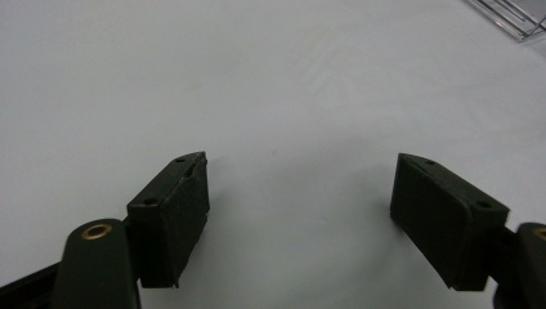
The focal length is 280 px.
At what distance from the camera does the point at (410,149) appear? 12.2 cm.
